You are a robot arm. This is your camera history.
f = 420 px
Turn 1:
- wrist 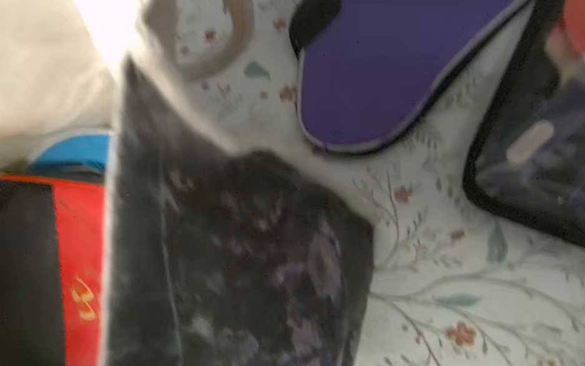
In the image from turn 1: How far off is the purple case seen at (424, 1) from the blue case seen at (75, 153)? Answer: 0.319 metres
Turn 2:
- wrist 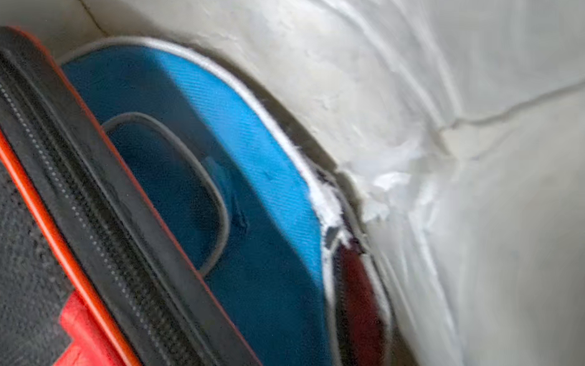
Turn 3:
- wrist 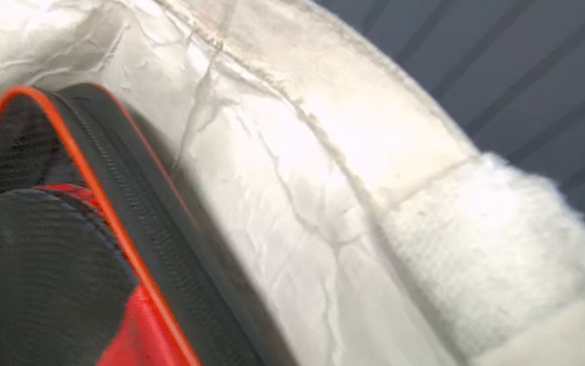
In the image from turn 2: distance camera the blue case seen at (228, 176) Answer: 0.160 metres
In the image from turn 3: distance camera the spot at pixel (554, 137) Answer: 0.553 metres
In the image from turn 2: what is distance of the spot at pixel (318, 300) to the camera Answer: 0.161 metres
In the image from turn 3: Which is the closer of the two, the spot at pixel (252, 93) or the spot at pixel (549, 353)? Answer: the spot at pixel (549, 353)
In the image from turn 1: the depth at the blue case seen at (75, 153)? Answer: 0.284 metres
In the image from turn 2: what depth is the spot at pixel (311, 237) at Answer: 0.159 metres
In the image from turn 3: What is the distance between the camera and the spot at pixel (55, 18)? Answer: 0.129 metres
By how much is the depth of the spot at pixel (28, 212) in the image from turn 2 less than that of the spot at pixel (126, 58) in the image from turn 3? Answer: 0.057 metres
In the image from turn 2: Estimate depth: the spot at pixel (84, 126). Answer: 0.098 metres
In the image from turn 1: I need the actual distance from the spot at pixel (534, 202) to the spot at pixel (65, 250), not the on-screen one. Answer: 0.322 metres
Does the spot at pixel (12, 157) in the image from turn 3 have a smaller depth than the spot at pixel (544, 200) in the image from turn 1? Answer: yes
